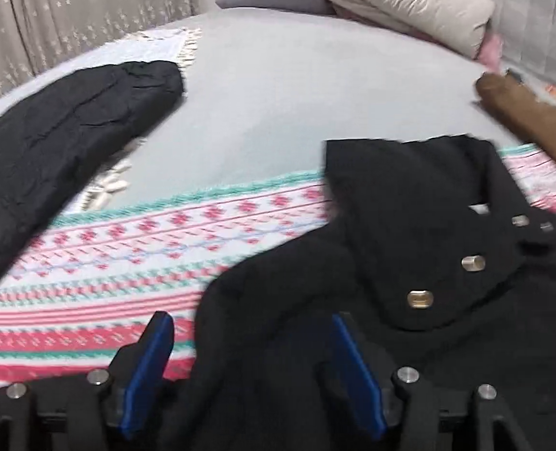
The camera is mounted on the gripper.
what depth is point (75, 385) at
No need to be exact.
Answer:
57 mm
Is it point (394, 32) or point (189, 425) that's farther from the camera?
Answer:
point (394, 32)
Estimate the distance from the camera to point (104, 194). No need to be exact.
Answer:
265 mm
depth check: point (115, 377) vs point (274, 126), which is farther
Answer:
point (274, 126)
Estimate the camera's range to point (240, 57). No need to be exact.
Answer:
554 mm
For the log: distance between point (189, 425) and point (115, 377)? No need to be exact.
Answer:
59 mm
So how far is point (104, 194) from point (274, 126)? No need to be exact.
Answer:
211 mm
